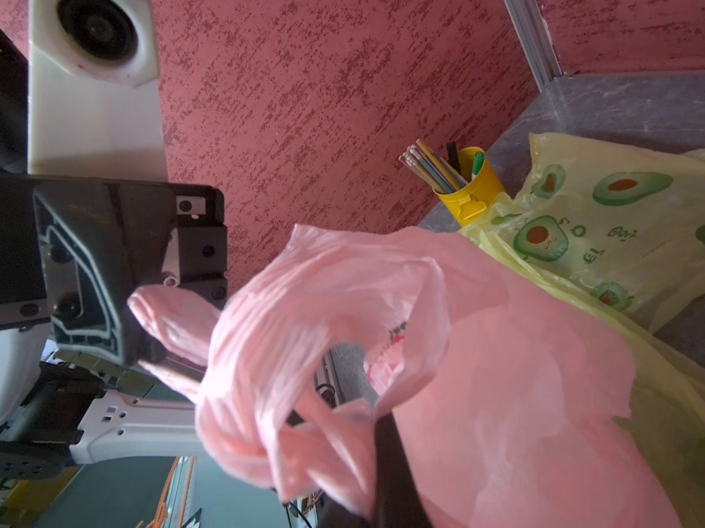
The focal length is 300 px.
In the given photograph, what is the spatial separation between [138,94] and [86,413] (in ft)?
1.26

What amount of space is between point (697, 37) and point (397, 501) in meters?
0.66

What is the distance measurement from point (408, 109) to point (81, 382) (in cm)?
64.3

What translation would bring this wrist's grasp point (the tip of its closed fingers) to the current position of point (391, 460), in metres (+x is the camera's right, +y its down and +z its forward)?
(0.004, -0.005, -0.024)

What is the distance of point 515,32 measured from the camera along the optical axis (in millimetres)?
571

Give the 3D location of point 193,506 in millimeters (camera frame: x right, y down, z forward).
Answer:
(-357, 511, 697)

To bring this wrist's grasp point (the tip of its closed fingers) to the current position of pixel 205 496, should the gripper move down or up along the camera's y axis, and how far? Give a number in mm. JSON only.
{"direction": "down", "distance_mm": 431}

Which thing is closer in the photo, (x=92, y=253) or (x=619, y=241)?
(x=92, y=253)

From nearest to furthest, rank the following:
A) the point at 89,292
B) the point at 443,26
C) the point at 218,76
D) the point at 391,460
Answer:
the point at 391,460, the point at 89,292, the point at 218,76, the point at 443,26

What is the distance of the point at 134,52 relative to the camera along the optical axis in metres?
0.12

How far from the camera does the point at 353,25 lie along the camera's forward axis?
50.2 centimetres

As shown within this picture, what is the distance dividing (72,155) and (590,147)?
46.9 centimetres

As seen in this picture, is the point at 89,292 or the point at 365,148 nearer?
the point at 89,292

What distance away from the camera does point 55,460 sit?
0.33 metres

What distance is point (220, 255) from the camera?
7.02 inches

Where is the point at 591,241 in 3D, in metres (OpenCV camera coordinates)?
(0.297, -0.026, 0.353)

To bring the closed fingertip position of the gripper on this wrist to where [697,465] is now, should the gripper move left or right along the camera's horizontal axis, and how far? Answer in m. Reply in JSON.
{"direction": "right", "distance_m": 0.269}

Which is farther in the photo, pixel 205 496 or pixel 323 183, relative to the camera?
pixel 205 496

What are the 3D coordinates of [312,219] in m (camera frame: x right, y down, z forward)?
(-0.084, -0.090, 0.642)

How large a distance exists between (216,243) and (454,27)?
61.0cm

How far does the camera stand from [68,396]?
35.9 cm

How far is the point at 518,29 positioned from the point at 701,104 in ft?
1.11

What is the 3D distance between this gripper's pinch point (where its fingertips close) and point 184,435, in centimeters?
37.8

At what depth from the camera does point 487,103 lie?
2.043 ft

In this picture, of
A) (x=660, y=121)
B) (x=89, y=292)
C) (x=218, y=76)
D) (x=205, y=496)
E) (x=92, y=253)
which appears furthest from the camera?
(x=205, y=496)

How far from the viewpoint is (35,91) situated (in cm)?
11.4

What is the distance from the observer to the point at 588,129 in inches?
18.28
